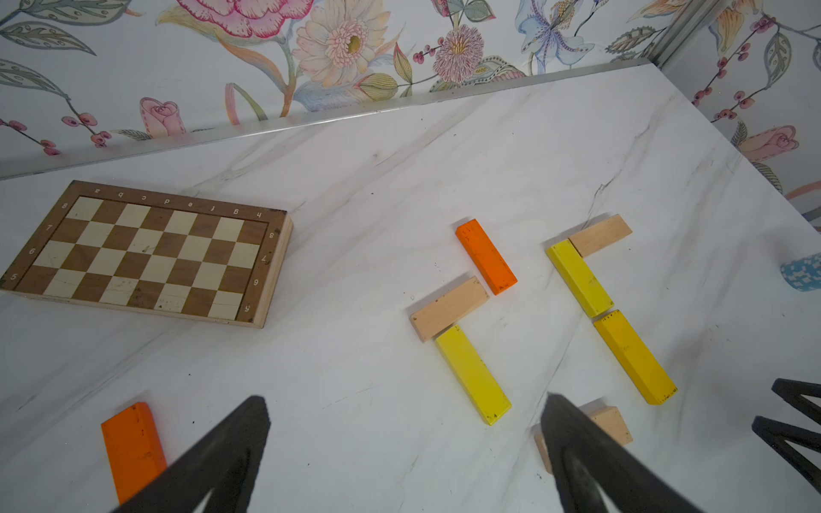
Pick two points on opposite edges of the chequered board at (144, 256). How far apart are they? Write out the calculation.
Real span: about 12.3 cm
Opposite edges: (137, 309), (153, 193)
Apparent span = sqrt((153 - 137)^2 + (309 - 193)^2) = 117 px
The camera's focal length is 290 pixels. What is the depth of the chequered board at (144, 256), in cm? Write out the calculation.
Distance from the camera = focal length * real span / apparent span = 290 * 12.3 / 117 = 30.5 cm
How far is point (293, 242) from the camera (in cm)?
34.5
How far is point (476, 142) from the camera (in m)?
0.438
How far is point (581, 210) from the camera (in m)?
0.401
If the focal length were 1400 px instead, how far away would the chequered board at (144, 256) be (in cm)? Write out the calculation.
Distance from the camera = focal length * real span / apparent span = 1400 * 12.3 / 117 = 147.2 cm
